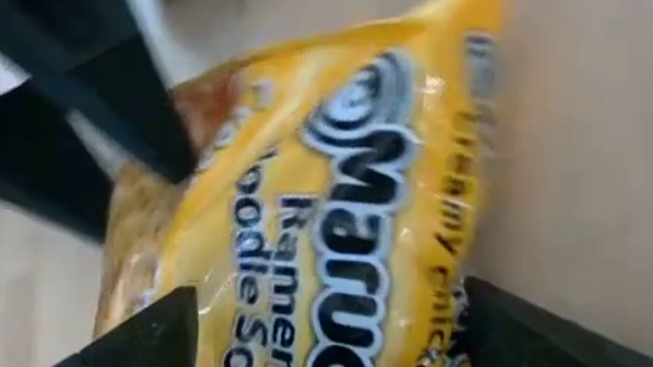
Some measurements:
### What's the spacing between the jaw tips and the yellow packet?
approximately 0.021 m

